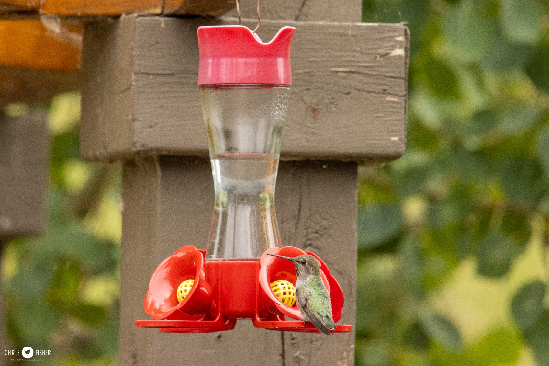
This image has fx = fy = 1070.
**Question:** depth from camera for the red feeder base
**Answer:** 86.6 centimetres

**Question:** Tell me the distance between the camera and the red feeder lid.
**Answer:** 84.6 centimetres

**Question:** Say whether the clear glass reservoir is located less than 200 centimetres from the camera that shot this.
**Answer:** yes

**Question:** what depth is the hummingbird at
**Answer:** 83.5 centimetres

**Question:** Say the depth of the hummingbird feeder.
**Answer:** 90.7 centimetres

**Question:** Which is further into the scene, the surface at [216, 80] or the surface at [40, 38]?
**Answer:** the surface at [40, 38]

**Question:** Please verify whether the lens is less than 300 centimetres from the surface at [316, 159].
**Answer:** yes

